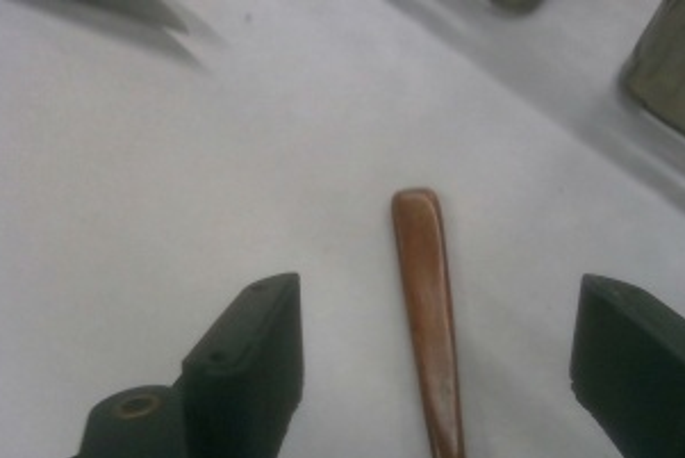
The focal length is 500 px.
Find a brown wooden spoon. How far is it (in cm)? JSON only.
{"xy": [419, 229], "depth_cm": 15.8}
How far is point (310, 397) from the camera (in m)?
0.156
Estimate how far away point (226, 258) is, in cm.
16.8
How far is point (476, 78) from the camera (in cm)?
17.6
